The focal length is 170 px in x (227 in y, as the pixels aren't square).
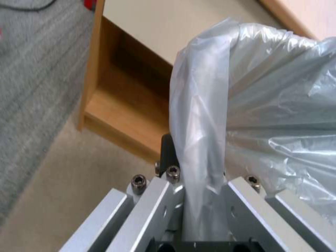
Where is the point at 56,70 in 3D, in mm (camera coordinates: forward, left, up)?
(539, 356, 132)

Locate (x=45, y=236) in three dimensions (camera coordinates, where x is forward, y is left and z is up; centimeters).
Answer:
(34.1, 24.7, -16.7)

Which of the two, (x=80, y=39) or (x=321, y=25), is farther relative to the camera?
(x=80, y=39)

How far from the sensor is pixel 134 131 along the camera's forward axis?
48.7 centimetres

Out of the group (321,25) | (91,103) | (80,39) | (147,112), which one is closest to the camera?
(321,25)

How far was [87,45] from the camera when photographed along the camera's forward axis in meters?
0.664

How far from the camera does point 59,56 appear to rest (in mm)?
573

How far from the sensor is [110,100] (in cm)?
49.6

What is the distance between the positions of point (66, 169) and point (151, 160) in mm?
228

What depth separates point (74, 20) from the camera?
695mm

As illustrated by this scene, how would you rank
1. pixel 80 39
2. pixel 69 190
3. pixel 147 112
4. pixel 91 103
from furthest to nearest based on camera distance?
pixel 80 39 → pixel 147 112 → pixel 91 103 → pixel 69 190

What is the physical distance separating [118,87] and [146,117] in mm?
112

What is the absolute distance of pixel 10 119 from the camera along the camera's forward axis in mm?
410

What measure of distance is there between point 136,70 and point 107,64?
122 millimetres

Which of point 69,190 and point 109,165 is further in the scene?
point 109,165

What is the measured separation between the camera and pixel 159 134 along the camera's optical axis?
0.529 m

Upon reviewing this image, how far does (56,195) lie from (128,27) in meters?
0.319

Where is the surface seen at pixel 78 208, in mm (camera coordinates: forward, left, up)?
(392, 208, -142)

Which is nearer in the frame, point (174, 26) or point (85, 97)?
point (174, 26)

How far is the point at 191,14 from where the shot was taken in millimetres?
286

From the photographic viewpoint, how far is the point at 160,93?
2.061ft

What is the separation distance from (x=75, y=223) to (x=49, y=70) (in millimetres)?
365

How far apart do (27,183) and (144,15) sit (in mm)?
363
